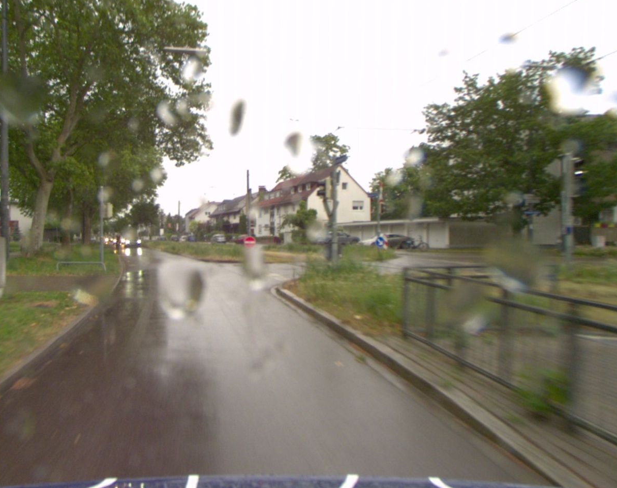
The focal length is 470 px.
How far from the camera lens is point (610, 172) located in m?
34.2

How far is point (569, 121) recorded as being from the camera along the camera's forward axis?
34.2m

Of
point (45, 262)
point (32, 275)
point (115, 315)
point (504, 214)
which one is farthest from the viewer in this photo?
point (504, 214)

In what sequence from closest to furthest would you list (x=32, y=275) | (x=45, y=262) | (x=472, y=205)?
(x=32, y=275), (x=45, y=262), (x=472, y=205)

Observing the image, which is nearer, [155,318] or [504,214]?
[155,318]

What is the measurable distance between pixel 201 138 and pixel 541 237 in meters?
28.4

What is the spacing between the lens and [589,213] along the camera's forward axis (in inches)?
1513

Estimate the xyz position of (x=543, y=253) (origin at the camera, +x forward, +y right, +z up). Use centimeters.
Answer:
(3534, 1431, -65)

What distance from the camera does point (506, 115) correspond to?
37.6 meters

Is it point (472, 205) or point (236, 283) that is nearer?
point (236, 283)

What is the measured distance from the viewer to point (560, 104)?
3479 centimetres

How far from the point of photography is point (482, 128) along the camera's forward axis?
137ft

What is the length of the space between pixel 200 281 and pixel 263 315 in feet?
21.5

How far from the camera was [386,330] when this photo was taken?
7.46m

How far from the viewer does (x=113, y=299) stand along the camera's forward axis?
453 inches

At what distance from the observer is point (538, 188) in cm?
3532

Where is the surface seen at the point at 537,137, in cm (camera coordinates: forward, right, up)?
(3492, 1382, 683)

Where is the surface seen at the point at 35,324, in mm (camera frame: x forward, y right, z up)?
(7298, -4778, -1423)

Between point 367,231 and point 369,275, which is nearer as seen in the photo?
point 369,275

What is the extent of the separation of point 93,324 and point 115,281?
7798 mm

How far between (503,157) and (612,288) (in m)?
22.3

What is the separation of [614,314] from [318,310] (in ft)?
17.8

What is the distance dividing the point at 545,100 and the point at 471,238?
12.3 metres
